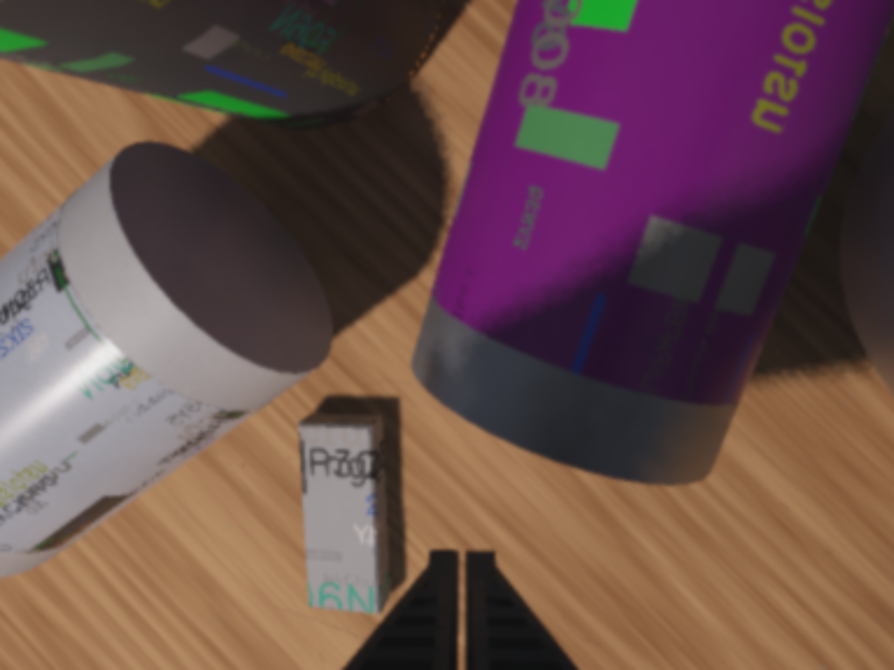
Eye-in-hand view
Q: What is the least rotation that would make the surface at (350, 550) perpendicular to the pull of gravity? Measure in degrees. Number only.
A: 0
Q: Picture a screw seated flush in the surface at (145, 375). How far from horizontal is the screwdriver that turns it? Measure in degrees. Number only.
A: 61
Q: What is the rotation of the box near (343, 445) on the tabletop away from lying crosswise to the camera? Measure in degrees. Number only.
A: 88
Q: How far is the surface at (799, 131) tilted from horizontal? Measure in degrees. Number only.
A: 38
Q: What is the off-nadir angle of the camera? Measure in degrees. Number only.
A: 17
